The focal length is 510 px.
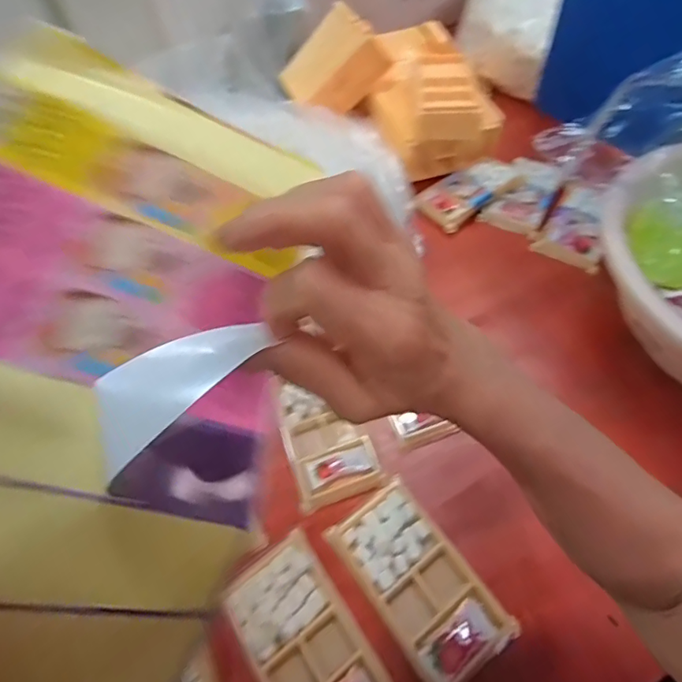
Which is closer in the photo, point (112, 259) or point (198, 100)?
point (112, 259)

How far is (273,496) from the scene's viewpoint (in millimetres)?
473

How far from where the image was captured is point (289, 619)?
1.389 feet

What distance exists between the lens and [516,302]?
1.943 ft

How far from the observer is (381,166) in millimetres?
578

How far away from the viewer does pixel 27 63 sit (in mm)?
216

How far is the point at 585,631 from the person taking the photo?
405 millimetres

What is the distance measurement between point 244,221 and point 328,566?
1.162ft

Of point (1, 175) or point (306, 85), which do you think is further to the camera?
point (306, 85)

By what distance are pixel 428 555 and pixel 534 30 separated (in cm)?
71.4

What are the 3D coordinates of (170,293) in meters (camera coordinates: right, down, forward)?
(-0.084, -0.026, 0.248)

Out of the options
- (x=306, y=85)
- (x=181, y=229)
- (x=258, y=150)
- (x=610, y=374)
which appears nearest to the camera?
(x=181, y=229)

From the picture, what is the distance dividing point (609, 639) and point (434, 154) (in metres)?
0.527

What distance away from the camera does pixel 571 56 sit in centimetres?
64.3

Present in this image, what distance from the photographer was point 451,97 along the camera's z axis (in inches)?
23.84

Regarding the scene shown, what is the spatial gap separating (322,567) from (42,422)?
0.985 ft

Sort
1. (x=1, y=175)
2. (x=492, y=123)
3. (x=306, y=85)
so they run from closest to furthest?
(x=1, y=175)
(x=492, y=123)
(x=306, y=85)

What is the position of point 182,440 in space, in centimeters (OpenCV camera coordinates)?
(-7.2, 4.2, 23.9)

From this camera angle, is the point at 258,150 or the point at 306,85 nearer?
the point at 258,150

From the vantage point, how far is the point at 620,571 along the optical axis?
0.301 meters

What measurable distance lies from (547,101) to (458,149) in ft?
0.648

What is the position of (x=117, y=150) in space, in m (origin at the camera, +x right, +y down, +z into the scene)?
(-0.111, -0.096, 0.237)

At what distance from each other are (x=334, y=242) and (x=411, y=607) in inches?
13.77
